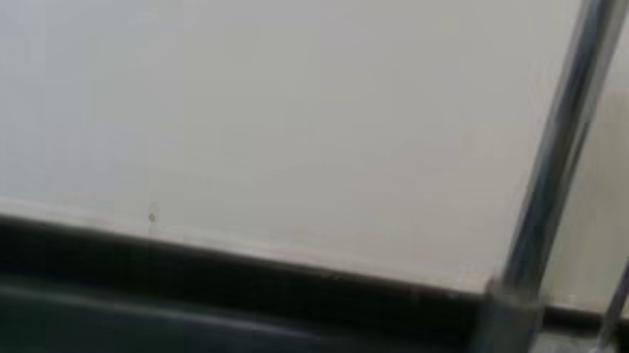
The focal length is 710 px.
**Is the point at 315,41 in front of the point at 550,184, as seen from the camera?
A: Yes
B: No**
B

**What's the z-distance of the point at 257,224 from the camera?
A: 0.137 m
B: 0.492 m
C: 0.260 m**
B

**distance the point at 550,184 and the point at 554,330
A: 0.165 m
B: 0.324 m**
A

